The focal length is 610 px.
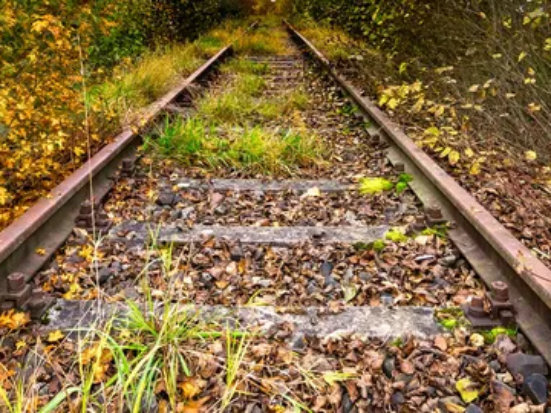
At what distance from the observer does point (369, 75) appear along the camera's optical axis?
7.45 metres

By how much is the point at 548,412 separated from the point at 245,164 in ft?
10.2

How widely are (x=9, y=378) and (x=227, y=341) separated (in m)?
0.78

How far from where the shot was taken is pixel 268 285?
2877 millimetres

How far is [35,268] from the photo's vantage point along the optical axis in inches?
113

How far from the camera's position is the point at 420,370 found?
7.29 ft

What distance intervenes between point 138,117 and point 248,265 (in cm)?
283

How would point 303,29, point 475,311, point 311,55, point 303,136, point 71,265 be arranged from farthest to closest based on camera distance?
point 303,29 → point 311,55 → point 303,136 → point 71,265 → point 475,311

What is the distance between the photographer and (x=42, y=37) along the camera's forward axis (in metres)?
4.83

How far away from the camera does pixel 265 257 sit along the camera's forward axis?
10.4 feet

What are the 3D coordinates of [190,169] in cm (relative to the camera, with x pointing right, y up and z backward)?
(-66, 29, -476)

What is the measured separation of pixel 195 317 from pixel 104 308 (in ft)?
1.43

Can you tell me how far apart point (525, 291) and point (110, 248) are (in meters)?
2.02

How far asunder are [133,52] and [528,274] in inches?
352

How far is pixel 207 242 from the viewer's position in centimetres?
331

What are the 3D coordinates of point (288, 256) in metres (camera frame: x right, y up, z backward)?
(0.07, -0.26, -3.18)

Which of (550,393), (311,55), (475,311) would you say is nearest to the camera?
(550,393)

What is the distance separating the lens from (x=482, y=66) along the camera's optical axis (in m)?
5.95

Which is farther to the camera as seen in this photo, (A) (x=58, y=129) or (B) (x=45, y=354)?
(A) (x=58, y=129)

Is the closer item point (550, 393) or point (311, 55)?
point (550, 393)

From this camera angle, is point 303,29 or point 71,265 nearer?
point 71,265

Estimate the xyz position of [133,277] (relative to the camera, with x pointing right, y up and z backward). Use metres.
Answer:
(-0.69, -0.35, -2.97)

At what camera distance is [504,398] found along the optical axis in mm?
2064
